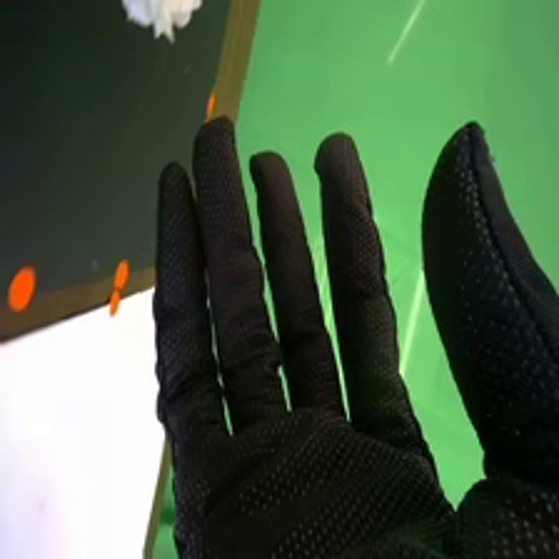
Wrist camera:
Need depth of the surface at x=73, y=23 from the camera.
The surface at x=73, y=23 sits about 15.7 cm away.
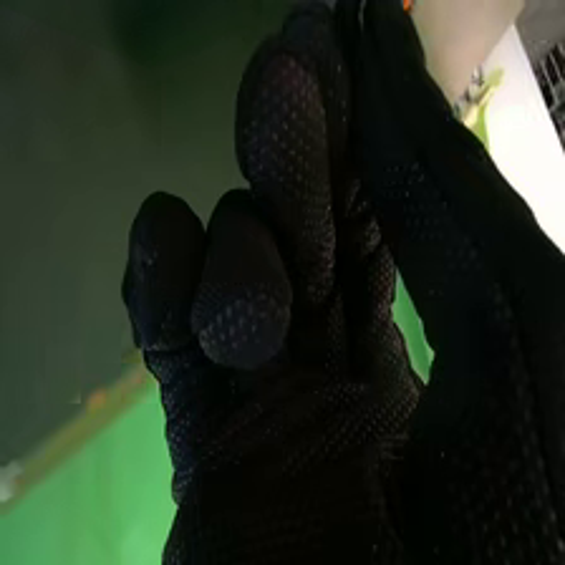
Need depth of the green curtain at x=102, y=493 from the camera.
The green curtain at x=102, y=493 sits about 77.0 cm away.
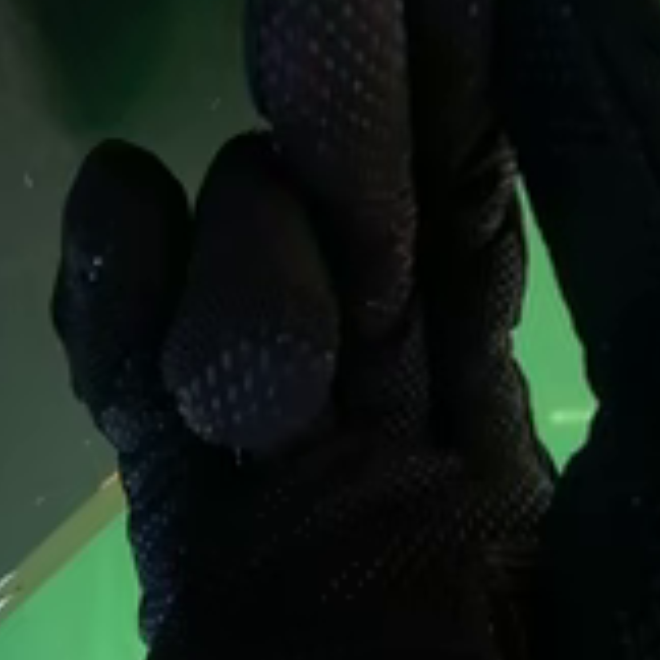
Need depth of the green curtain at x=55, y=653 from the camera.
The green curtain at x=55, y=653 sits about 83.9 cm away.
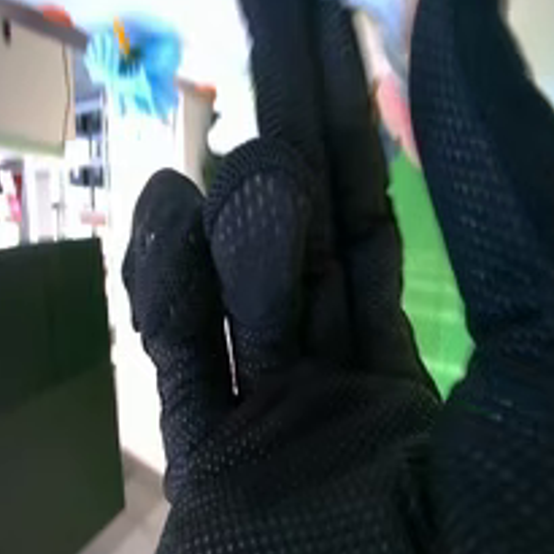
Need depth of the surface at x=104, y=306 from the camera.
The surface at x=104, y=306 sits about 66.0 cm away.
